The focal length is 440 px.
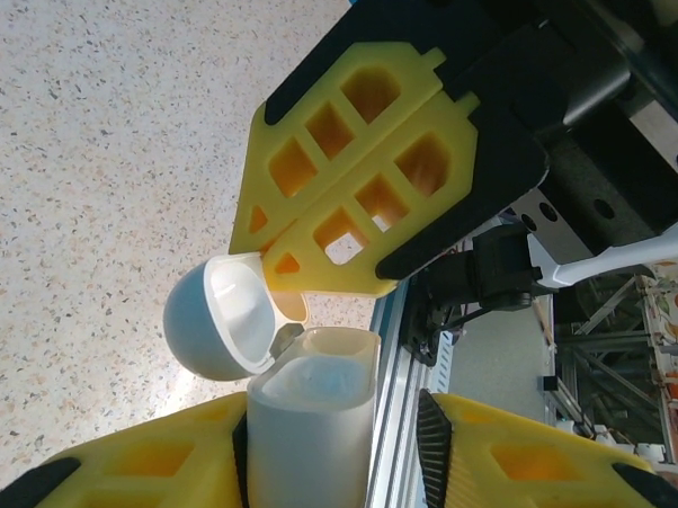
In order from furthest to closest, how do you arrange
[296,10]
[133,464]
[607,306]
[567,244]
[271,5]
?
1. [607,306]
2. [296,10]
3. [271,5]
4. [567,244]
5. [133,464]

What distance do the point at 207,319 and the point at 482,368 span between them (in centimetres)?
63.5

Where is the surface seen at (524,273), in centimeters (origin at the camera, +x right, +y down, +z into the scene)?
(18.5, 1.9, 43.7)

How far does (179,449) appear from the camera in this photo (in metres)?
0.068

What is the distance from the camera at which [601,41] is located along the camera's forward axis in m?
0.077

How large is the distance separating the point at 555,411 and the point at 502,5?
3.187ft

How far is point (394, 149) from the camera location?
3.48 inches

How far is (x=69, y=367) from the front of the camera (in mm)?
229

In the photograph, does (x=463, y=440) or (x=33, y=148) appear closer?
(x=463, y=440)

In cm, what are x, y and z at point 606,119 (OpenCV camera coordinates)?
(6.1, -3.0, 9.9)

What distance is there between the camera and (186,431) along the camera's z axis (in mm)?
71

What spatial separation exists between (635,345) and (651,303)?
0.360 m

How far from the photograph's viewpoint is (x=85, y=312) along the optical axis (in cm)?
24.0

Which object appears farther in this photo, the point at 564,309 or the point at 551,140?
the point at 564,309

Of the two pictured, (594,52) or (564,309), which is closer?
(594,52)

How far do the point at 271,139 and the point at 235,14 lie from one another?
349 mm

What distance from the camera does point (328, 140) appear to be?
9.8 centimetres

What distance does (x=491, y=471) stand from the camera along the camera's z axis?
0.060m

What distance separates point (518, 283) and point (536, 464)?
15.83 inches

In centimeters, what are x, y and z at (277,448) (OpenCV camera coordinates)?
(-0.9, 2.9, 6.6)

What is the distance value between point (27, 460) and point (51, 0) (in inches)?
10.10

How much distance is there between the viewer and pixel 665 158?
0.090 meters

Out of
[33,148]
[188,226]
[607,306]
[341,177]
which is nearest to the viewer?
[341,177]
